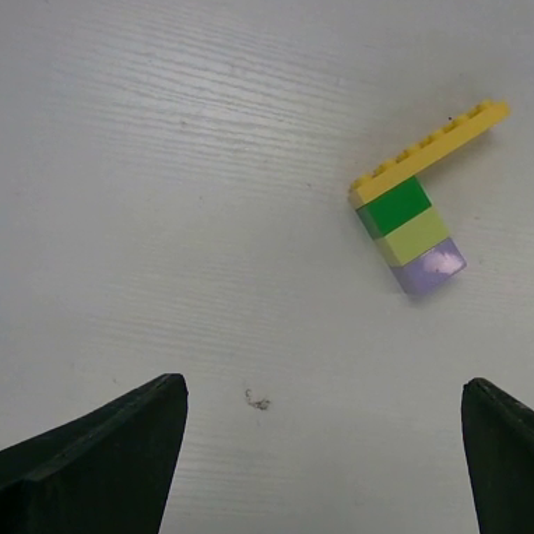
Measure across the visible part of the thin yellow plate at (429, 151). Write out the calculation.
Physical span ≈ 9.8 cm
Opposite edges: (351, 198), (506, 103)
Apparent span = √((506 − 351)² + (198 − 103)²) = 182 px
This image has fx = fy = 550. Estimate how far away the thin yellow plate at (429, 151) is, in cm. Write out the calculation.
Distance from the camera = focal length × physical span ÷ apparent span = 550 × 9.8 ÷ 182 = 29.6 cm
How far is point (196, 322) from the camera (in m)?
0.309
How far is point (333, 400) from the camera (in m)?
0.325
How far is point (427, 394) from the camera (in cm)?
33.3
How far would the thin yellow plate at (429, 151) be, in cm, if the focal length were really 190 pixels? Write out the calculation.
Distance from the camera = focal length × physical span ÷ apparent span = 190 × 9.8 ÷ 182 = 10.2 cm
